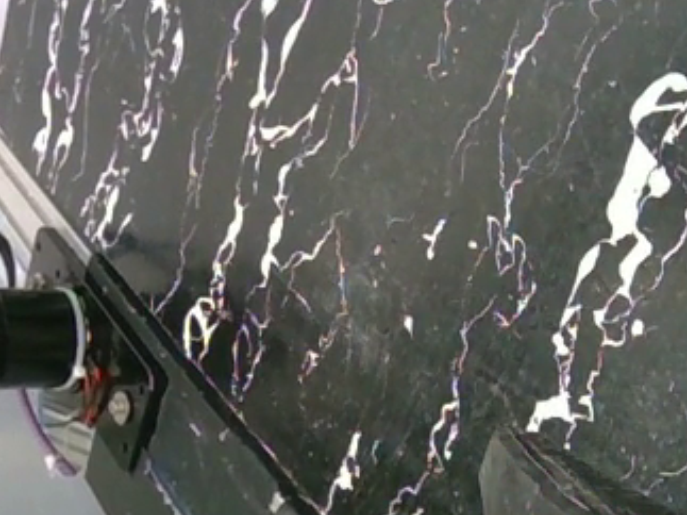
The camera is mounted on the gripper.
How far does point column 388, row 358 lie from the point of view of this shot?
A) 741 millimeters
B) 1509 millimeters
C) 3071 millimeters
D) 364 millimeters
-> D) 364 millimeters
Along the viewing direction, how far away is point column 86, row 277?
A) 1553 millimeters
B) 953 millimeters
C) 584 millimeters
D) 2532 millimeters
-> C) 584 millimeters
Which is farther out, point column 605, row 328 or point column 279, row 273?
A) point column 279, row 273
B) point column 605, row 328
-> A) point column 279, row 273
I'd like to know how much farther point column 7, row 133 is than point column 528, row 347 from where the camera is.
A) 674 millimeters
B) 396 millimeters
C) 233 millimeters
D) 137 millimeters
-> B) 396 millimeters
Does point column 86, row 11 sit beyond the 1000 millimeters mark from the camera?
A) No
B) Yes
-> A) No
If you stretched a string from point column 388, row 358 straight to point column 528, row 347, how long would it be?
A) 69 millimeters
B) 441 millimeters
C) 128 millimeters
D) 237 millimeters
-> A) 69 millimeters
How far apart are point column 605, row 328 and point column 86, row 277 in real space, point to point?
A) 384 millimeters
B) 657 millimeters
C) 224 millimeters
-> A) 384 millimeters
